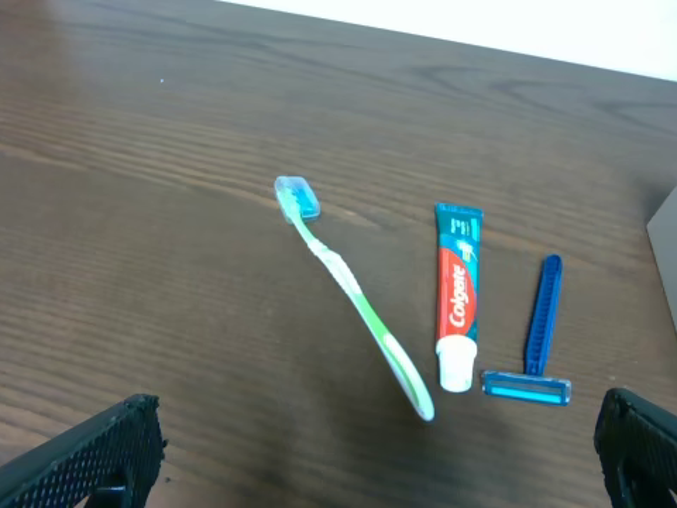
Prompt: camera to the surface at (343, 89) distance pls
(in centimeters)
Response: Roughly 45.0 cm from the viewpoint.

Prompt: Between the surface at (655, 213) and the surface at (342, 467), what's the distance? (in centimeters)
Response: Estimated: 31.4 cm.

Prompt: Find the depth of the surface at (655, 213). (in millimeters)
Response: Maybe 347 mm.

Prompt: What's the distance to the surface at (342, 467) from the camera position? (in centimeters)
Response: The depth is 21.2 cm.

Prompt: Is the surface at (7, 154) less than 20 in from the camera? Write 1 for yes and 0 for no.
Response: 1

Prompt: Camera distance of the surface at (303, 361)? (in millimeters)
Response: It's about 248 mm away.

